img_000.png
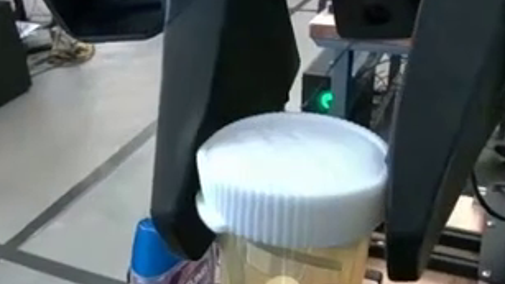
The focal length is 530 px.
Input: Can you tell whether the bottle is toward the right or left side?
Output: left
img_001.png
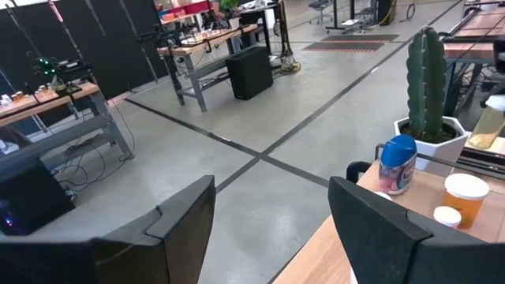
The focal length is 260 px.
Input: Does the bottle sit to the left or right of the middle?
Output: right
